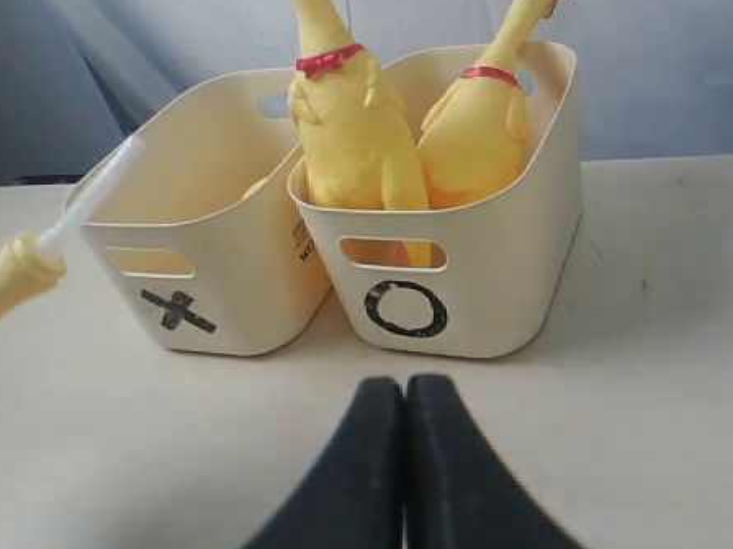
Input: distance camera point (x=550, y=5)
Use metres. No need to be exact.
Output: 0.66 m
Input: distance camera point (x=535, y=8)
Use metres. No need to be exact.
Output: 0.64 m
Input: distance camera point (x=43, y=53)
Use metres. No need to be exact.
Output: 1.26 m
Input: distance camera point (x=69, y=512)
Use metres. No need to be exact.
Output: 0.58 m
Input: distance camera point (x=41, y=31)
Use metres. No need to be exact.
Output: 1.23 m
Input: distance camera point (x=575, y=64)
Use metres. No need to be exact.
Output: 0.59 m
